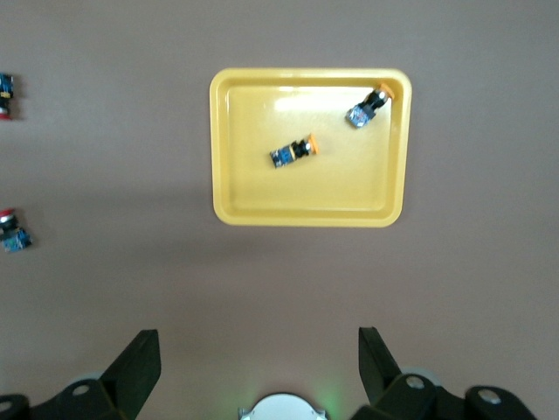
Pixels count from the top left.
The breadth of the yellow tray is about 330 millimetres.
